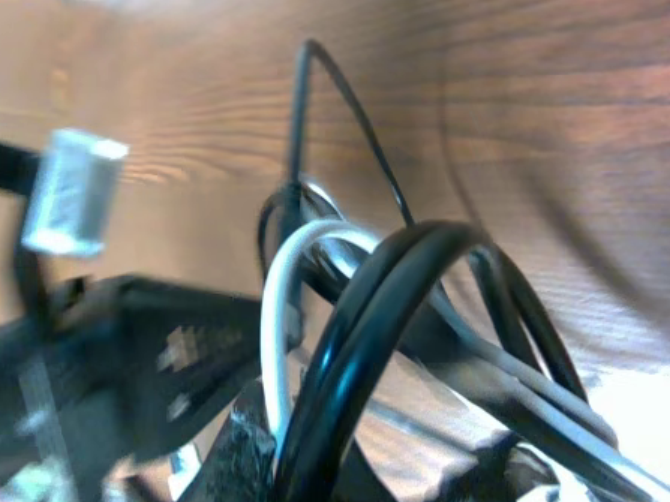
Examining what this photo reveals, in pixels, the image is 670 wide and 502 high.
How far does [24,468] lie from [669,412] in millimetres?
239

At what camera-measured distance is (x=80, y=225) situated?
0.154m

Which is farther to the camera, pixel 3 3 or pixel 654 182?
pixel 3 3

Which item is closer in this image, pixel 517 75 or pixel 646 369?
pixel 646 369

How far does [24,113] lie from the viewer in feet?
2.538

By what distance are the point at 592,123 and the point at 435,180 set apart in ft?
0.256

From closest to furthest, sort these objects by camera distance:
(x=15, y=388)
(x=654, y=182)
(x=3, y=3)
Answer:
(x=15, y=388) < (x=654, y=182) < (x=3, y=3)

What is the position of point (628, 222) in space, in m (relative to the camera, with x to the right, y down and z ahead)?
(0.116, -0.011, 0.208)

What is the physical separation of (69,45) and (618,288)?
86.6cm

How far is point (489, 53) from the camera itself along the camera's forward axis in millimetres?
245

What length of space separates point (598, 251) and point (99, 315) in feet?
0.653

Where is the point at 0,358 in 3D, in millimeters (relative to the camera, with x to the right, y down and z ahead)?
(-115, 38, 154)

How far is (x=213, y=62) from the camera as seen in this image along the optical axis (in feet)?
1.416

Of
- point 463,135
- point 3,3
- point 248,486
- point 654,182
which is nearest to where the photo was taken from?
point 248,486

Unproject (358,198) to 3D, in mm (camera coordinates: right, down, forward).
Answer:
(14, -33, 311)

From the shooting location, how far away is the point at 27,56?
767 mm

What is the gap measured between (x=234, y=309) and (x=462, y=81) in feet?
0.539

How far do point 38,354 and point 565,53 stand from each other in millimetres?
237

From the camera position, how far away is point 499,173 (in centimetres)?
24.5

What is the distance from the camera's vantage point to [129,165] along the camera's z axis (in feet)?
1.931

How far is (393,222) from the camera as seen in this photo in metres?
0.291

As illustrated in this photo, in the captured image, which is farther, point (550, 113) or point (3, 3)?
point (3, 3)

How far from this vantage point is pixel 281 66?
361 millimetres
